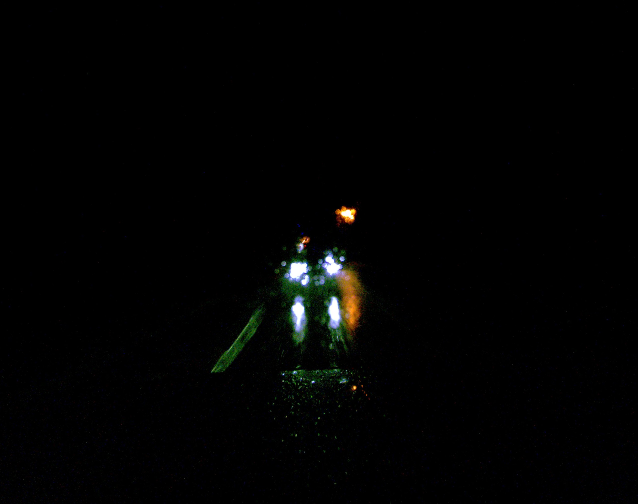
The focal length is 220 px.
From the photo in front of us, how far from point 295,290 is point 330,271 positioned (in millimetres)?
1872

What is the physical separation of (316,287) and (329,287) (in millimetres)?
682

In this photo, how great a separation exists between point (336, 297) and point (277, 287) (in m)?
3.81

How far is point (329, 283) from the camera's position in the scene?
29.9 ft

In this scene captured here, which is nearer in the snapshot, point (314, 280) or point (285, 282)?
point (314, 280)

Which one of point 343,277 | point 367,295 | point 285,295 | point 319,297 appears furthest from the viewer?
point 343,277

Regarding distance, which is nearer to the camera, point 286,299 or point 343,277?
point 286,299

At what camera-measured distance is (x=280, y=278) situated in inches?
567

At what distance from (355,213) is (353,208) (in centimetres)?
159

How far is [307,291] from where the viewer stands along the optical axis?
354 inches

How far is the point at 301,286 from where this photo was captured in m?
9.05

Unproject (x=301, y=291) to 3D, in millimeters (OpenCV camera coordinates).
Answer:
(-759, 1515, 9058)

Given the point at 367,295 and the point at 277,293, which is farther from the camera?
the point at 277,293

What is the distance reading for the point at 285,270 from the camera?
66.1 ft

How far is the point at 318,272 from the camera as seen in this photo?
9.06 metres

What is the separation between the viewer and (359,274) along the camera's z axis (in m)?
15.0

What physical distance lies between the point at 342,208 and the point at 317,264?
25.5m

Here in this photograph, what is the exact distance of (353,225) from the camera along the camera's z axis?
29204mm

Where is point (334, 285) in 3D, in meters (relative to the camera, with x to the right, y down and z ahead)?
(0.69, 1.47, 10.63)

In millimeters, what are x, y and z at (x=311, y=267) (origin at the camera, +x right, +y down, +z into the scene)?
(-377, 541, 9435)

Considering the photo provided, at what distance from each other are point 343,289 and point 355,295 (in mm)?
1521

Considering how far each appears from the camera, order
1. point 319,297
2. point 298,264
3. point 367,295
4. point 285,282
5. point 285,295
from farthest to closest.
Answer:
point 285,282, point 298,264, point 319,297, point 285,295, point 367,295

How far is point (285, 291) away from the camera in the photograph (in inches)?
387
